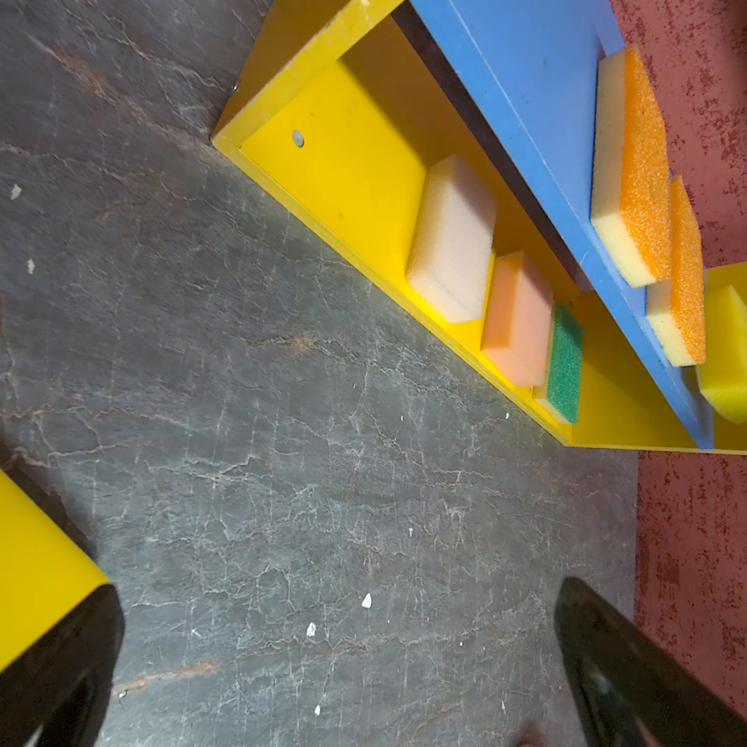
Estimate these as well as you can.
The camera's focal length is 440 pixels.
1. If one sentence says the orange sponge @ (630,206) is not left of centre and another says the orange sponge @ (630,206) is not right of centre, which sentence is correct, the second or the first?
the first
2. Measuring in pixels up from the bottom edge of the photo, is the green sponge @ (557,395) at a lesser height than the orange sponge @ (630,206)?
yes
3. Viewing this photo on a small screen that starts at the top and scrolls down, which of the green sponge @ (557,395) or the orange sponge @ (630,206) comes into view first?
the orange sponge
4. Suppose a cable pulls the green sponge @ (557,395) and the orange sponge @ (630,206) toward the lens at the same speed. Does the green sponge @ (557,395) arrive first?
no
